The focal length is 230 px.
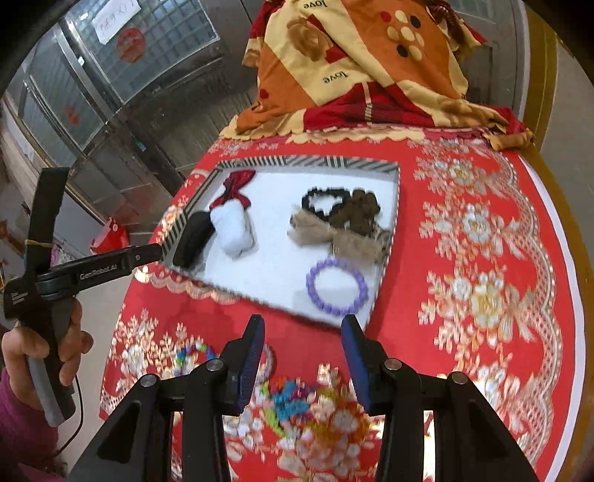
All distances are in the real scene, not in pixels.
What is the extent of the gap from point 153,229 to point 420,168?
213.4cm

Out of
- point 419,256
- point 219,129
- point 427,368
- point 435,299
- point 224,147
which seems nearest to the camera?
point 427,368

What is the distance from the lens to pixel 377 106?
38.5cm

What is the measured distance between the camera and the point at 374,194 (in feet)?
0.976

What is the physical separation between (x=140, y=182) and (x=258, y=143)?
3.800 feet

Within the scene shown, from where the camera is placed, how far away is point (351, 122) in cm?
40.0

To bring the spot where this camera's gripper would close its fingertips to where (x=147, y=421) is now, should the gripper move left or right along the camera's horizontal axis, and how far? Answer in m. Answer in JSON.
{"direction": "left", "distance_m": 0.045}

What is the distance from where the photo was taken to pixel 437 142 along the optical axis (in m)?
0.326

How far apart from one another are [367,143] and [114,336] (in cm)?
58.9

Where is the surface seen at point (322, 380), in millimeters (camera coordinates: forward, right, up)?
(208, 23, -118)

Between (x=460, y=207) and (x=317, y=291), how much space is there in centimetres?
23.0

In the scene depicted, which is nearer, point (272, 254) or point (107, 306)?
point (272, 254)

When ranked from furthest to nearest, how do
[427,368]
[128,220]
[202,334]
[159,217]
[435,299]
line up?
1. [128,220]
2. [159,217]
3. [202,334]
4. [435,299]
5. [427,368]

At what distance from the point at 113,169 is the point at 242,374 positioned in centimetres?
171.8

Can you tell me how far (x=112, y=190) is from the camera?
52.07 inches

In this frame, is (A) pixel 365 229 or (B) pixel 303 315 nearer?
(B) pixel 303 315

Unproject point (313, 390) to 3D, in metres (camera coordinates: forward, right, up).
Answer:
(0.204, 0.014, -0.129)

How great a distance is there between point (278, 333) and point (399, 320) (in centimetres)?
13.1

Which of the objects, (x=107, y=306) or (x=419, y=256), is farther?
(x=107, y=306)

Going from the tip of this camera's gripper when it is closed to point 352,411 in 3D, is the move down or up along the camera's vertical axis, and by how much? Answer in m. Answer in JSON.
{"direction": "down", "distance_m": 0.107}

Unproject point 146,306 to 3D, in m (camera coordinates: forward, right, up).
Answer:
(0.326, -0.263, -0.075)

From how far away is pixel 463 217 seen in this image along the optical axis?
246mm

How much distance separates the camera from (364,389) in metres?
0.070

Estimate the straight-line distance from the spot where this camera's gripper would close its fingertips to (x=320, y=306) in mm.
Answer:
112

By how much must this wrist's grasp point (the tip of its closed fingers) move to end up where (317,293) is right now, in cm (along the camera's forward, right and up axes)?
(12.0, 1.9, 0.3)

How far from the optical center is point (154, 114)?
727 mm

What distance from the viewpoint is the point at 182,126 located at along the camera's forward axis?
0.799m
